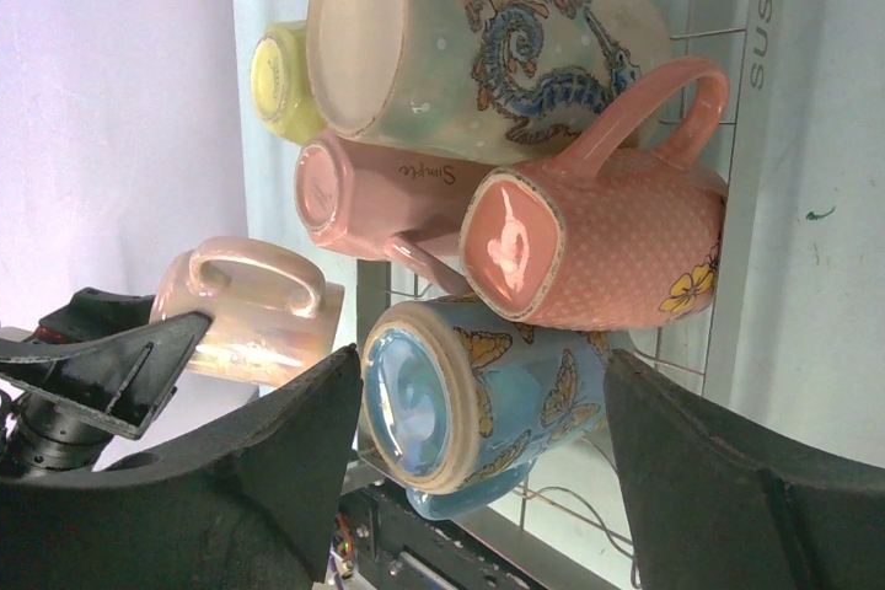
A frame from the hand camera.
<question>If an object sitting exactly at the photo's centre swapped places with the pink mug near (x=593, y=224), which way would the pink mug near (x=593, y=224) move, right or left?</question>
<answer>left</answer>
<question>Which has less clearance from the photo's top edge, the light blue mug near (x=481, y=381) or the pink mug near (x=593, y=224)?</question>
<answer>the pink mug</answer>
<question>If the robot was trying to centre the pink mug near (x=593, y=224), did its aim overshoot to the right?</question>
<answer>no</answer>
